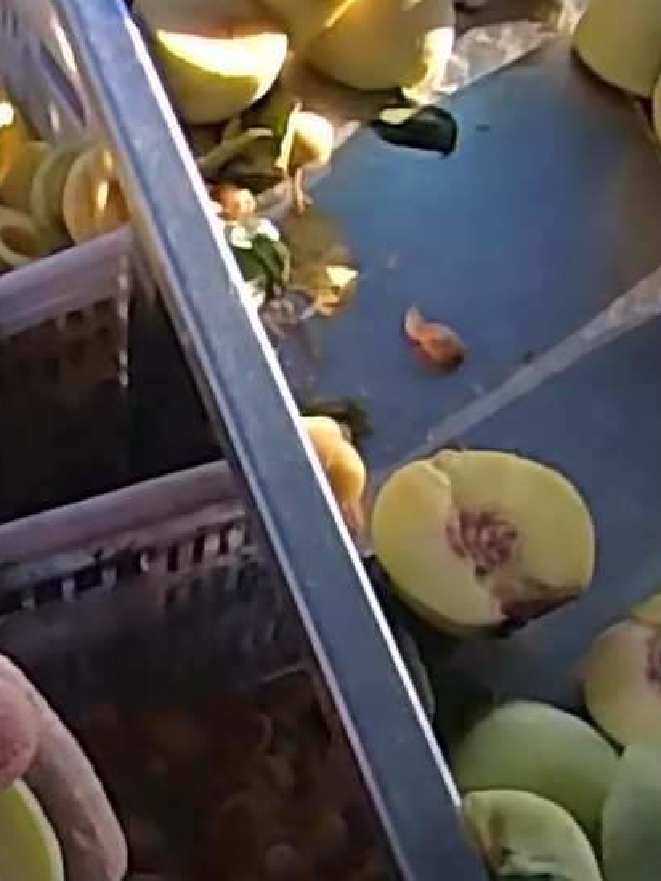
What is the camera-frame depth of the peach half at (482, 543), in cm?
41.0
